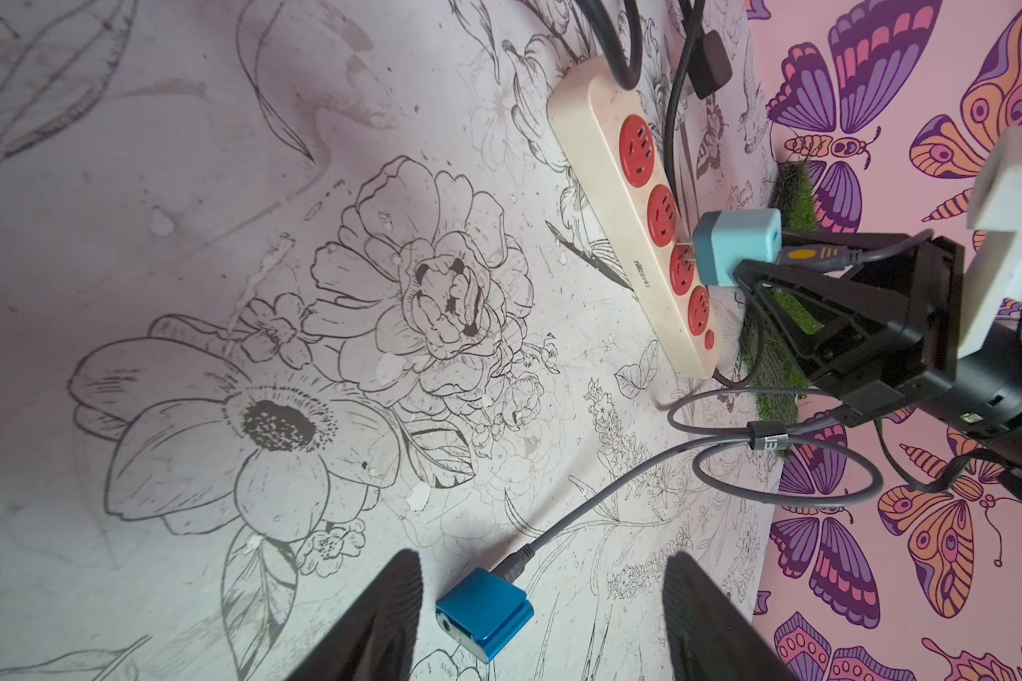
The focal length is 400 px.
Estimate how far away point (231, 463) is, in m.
0.129
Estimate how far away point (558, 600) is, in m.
0.261
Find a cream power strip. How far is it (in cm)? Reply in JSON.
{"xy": [607, 139], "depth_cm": 21.3}
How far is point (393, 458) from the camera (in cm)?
16.9
